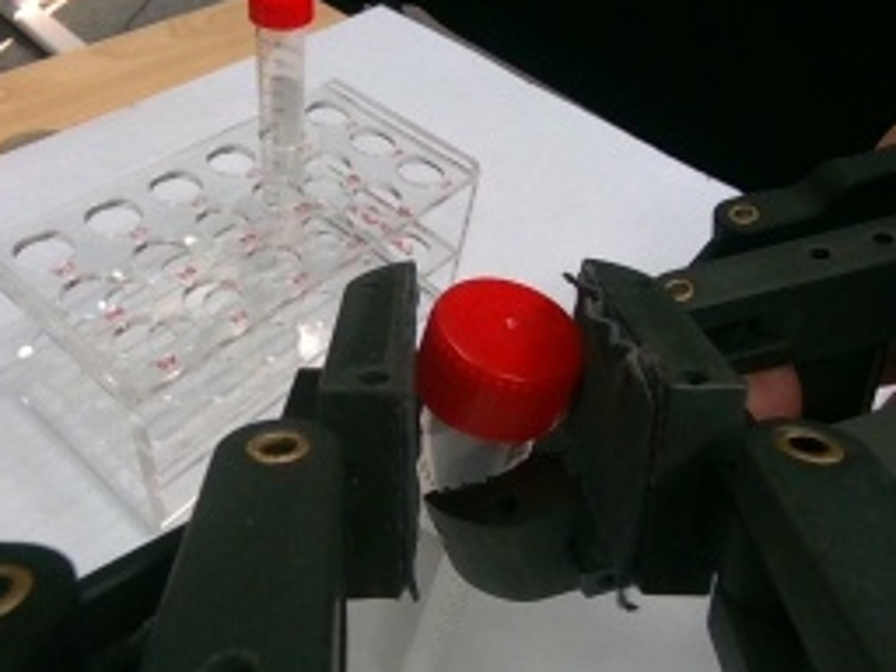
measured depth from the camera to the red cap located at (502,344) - 93 millimeters.
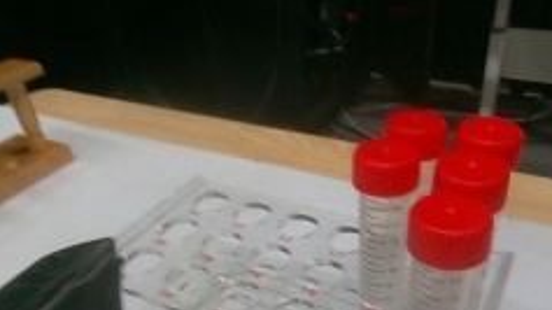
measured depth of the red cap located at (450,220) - 123 millimeters.
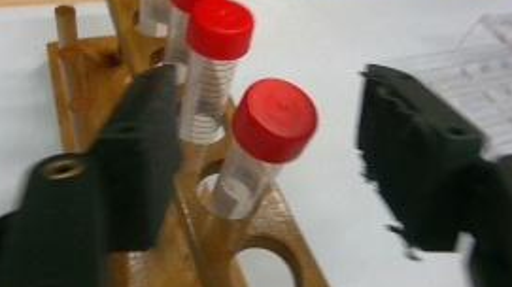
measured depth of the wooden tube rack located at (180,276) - 183 millimeters.
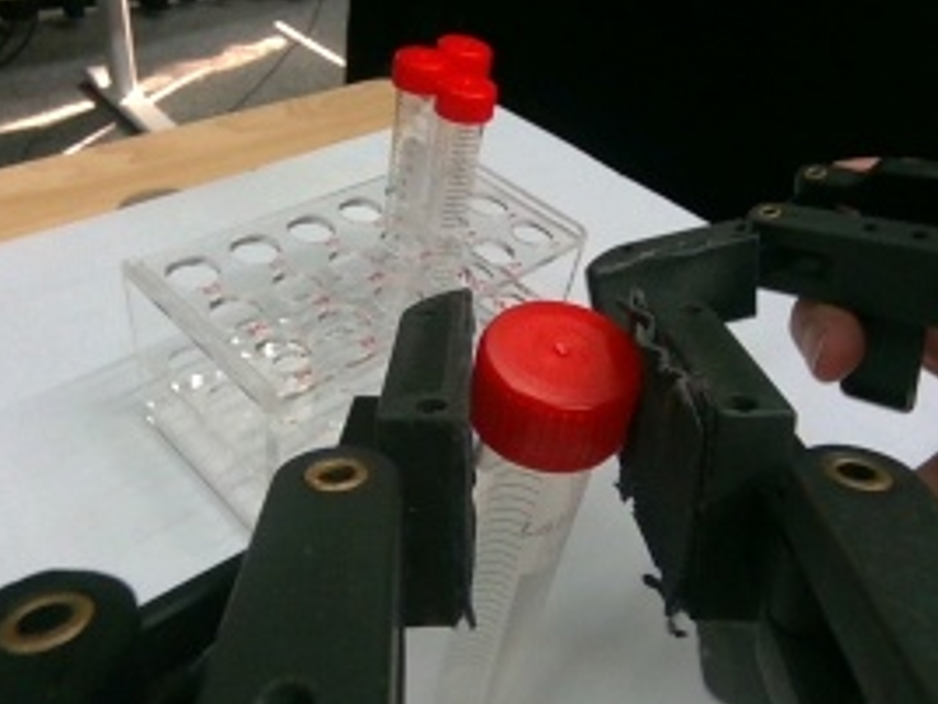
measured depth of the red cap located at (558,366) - 83 millimeters.
